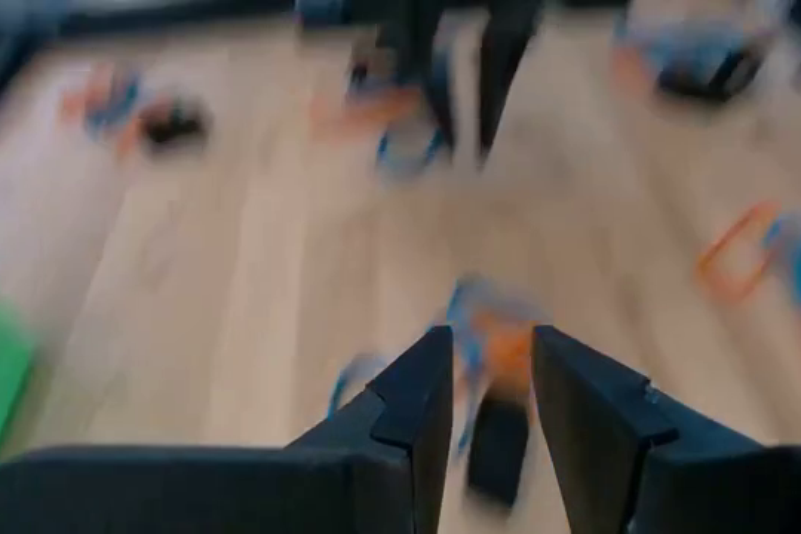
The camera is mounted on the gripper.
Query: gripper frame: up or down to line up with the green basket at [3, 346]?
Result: down
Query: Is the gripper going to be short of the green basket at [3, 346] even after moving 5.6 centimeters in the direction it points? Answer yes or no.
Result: yes
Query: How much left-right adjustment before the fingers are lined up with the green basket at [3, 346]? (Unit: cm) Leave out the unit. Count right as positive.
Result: -25.3
